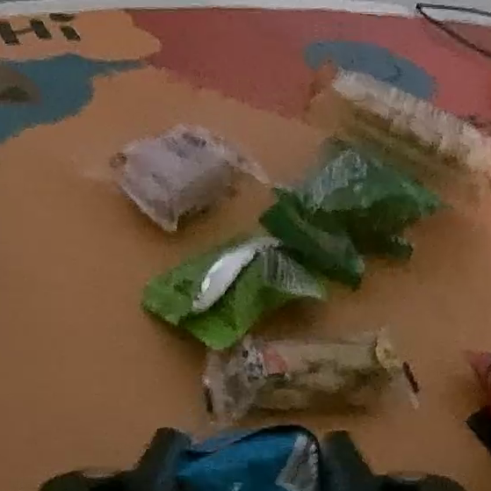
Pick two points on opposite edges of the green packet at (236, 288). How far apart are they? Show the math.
Physical span: about 4.6 cm
Opposite edges: (170, 323), (294, 259)
Span in pixels = sqrt((294 - 170)^2 + (323 - 259)^2) = 140 px
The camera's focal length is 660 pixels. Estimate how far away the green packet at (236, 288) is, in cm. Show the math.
Depth = focal length * physical span / span in pixels = 660 * 4.6 / 140 = 21.7 cm
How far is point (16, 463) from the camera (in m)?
0.17
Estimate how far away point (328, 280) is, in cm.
25.3
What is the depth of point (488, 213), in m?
0.32
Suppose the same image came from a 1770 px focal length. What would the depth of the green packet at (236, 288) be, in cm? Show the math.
Depth = focal length * physical span / span in pixels = 1770 * 4.6 / 140 = 58.2 cm
